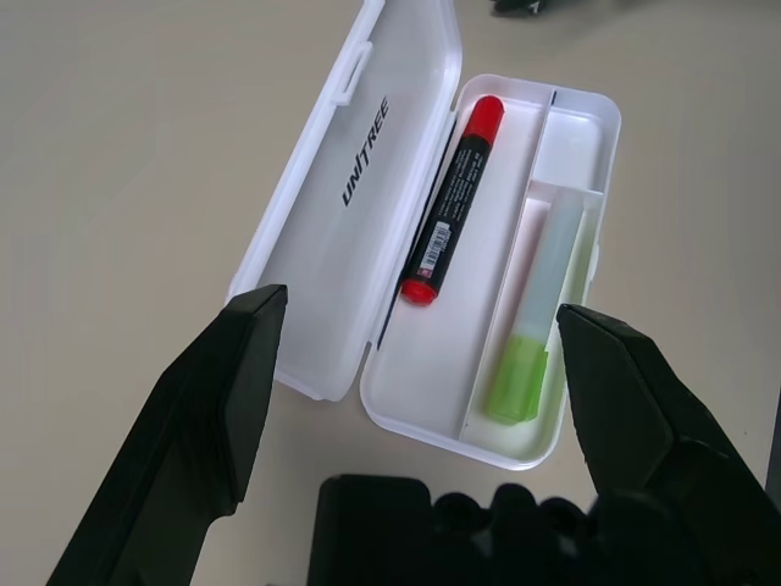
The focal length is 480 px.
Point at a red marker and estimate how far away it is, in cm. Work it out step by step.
Position in the image: (452, 202)
Edges: (437, 194), (470, 206)
Apparent size = sqrt((470 - 437)**2 + (206 - 194)**2) = 35 px
True size ~ 1.7 cm
Depth = focal length * true size / apparent size = 480 * 1.7 / 35 = 23.3 cm
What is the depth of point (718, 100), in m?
0.259
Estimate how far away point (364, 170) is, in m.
0.200
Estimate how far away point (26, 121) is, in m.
0.311
